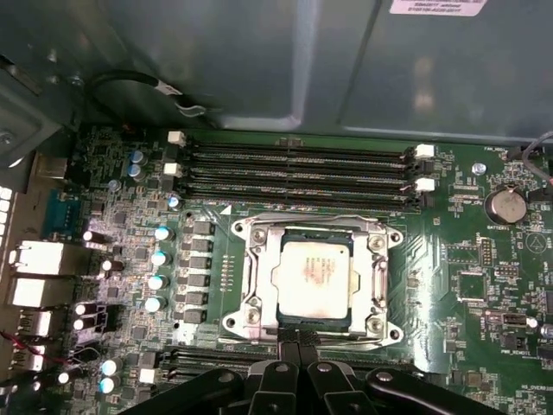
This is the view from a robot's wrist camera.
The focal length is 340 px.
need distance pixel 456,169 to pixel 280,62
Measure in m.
approx. 0.132m

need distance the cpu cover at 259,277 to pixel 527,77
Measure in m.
approx. 0.163m

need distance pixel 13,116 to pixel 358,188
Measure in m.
approx. 0.179m

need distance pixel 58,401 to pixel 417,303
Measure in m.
approx. 0.215m

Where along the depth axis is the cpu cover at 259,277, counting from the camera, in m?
approx. 0.198m

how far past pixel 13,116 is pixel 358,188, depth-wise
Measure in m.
approx. 0.060m

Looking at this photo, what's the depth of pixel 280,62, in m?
approx. 0.157m

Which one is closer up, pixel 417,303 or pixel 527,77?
pixel 527,77

